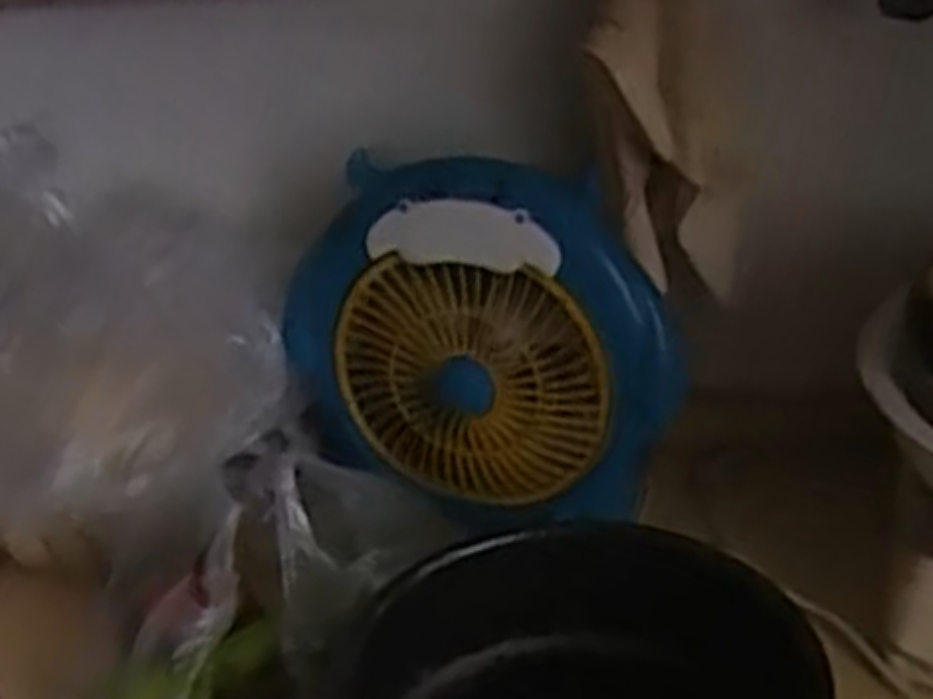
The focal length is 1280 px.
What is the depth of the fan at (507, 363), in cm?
79.8
